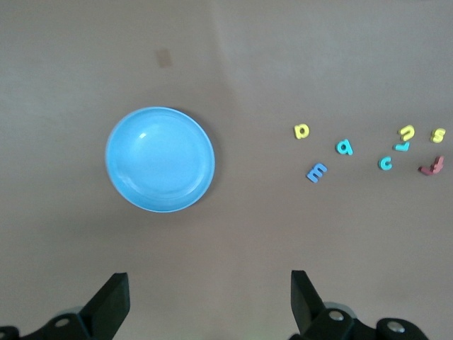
Tell me how wide the blue plate at pixel (x=161, y=161) is.
[A] 198 mm
[B] 107 mm
-> [A]
What distance is the blue plate at pixel (x=161, y=161) from the camera at?
[A] 523 mm
[B] 304 mm
[C] 102 mm
[D] 176 mm
-> [A]
